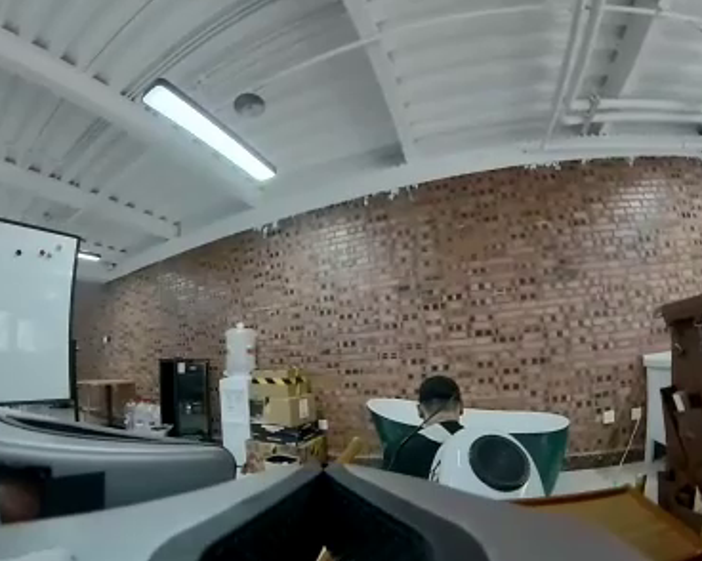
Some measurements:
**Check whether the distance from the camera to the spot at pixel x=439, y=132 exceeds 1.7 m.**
Yes.

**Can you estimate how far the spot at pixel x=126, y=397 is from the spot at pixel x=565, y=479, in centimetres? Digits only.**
519.8

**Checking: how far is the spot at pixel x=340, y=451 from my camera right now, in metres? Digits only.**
2.250

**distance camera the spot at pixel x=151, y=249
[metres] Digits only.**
3.733

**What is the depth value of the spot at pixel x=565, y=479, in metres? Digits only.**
1.516

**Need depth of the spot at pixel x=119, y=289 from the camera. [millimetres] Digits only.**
3916

